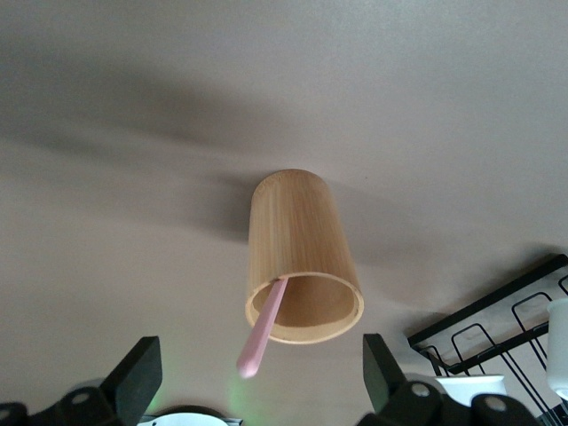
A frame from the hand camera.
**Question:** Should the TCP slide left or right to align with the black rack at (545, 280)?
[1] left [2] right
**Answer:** 2

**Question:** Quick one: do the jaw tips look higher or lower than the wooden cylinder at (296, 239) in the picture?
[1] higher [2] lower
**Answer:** 2

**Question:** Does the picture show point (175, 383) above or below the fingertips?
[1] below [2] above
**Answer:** 1

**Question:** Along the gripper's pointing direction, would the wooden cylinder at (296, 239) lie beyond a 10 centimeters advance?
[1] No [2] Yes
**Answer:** 1

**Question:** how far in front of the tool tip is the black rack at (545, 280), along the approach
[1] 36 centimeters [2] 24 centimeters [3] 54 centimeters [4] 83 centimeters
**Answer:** 2

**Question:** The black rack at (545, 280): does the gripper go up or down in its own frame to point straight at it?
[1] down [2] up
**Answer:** 1

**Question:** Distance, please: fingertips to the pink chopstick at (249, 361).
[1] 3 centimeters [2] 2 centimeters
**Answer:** 1

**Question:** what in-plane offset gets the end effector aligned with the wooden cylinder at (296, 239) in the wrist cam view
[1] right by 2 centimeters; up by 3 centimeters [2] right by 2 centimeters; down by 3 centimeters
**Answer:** 1

